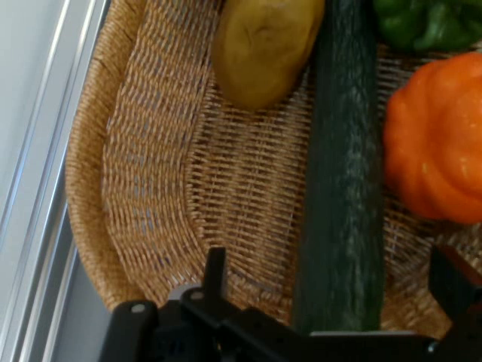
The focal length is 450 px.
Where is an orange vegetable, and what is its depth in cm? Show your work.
Position in the image: (433, 146)
Endpoints: (432, 62), (432, 218)
Size in pixels = 218 - 62 = 156 px
True size ~ 7.9 cm
Distance = focal length * true size / size in pixels = 450 * 7.9 / 156 = 22.8 cm
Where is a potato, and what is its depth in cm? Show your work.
Position in the image: (263, 48)
Endpoints: (212, 55), (309, 55)
Size in pixels = 309 - 212 = 97 px
True size ~ 5.9 cm
Distance = focal length * true size / size in pixels = 450 * 5.9 / 97 = 27.4 cm
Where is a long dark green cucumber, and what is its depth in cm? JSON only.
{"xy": [343, 188], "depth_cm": 22.2}
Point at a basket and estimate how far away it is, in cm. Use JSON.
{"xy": [151, 196], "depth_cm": 30.9}
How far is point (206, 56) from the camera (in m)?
0.33
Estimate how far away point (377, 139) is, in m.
0.24
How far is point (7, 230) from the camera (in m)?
0.39
